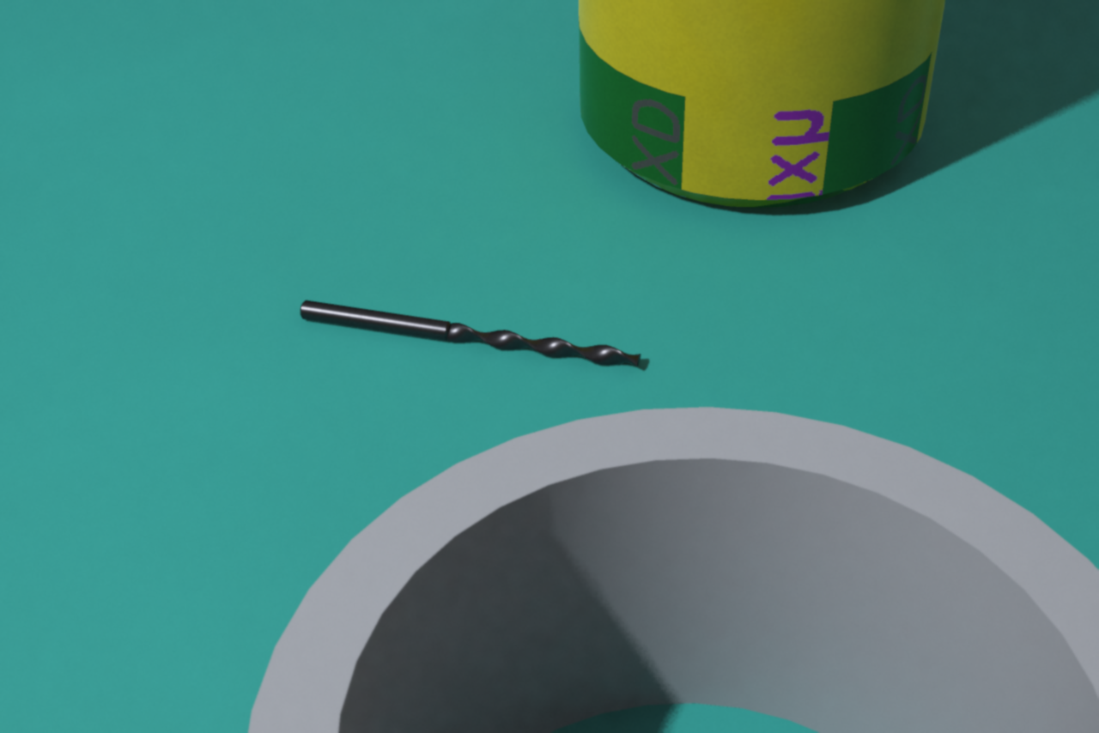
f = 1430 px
Q: Find the distance between the spot at column 365, row 445 and the camera. (Unit: millimetres)
A: Depth: 243 mm.
Q: Roughly how far is the spot at column 441, row 642 from the spot at column 954, row 402 in the actual scene in millimetres?
A: Close to 117 mm.
Q: Along the viewing direction, how far away is the spot at column 829, row 373 in millimetres?
A: Somewhere near 254 mm.
